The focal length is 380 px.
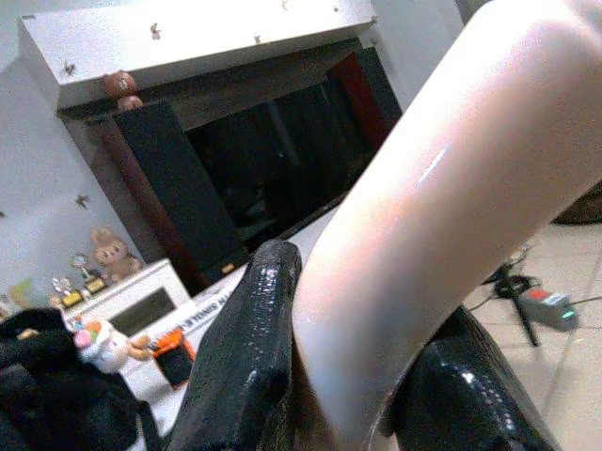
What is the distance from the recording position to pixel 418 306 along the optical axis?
58mm

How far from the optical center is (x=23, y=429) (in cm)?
46.0

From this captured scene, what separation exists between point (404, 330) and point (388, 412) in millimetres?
18

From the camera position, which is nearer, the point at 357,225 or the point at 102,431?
the point at 357,225

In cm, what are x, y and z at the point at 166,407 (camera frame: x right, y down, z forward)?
(-23.3, 32.3, 66.0)

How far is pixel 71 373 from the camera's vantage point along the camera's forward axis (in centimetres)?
57.2

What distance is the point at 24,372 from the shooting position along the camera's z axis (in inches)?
19.11

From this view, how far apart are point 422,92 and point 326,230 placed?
29mm

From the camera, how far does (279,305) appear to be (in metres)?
0.065

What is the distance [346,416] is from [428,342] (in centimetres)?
1.8

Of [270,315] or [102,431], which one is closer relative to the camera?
[270,315]

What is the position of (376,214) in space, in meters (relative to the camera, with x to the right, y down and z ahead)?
(0.012, -0.001, 0.060)

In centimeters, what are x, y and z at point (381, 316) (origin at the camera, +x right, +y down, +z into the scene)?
(1.2, 1.5, 5.9)

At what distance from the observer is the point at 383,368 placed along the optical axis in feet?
0.198

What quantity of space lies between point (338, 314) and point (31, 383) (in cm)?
58.2

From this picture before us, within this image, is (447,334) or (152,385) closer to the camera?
(447,334)

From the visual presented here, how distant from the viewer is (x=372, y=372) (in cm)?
6.0

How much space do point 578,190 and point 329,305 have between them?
0.143 ft

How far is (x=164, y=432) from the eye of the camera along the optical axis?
23.68 inches

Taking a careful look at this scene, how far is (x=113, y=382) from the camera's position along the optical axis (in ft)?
2.050
